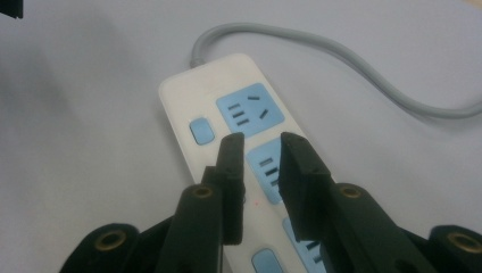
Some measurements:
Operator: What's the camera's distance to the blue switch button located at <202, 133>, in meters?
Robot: Approximately 0.150 m.
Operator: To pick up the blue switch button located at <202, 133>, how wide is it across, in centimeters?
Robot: Close to 1.1 cm.
